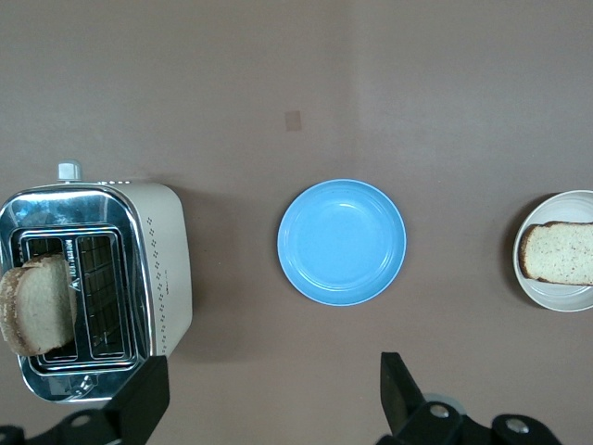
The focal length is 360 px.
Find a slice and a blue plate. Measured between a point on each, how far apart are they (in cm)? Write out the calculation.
Slice: pixel (557, 249), depth ≈ 57.0 cm
Blue plate: pixel (343, 231), depth ≈ 56.6 cm
Difference in the image plane ≈ 34.6 cm
Depth difference = 57.0 - 56.6 = 0.4 cm
Straight-line distance = sqrt(difference in the image plane^2 + depth difference^2) = sqrt(34.6^2 + 0.4^2) = 34.6 cm
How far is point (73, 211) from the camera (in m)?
0.375
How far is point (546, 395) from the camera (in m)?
0.623
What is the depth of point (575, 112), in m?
0.560
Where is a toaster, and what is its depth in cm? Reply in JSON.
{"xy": [118, 231], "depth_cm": 38.1}
